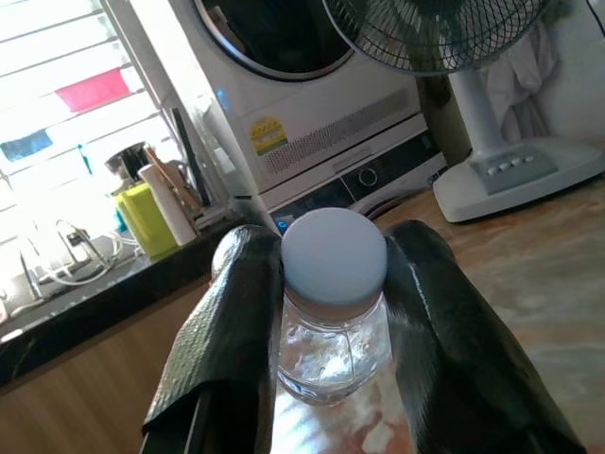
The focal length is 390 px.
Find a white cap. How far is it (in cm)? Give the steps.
Location: (333, 248)
Edge pixels: (334, 208), (334, 321)
Apparent span = 321 - 208 = 113 px
Physical span: about 2.9 cm
Distance from the camera = focal length * physical span / apparent span = 390 * 2.9 / 113 = 10.0 cm
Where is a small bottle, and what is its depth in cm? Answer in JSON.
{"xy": [335, 344], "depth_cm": 11.4}
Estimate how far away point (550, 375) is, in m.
0.283
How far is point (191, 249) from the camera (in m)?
1.012
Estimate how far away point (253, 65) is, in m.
0.894
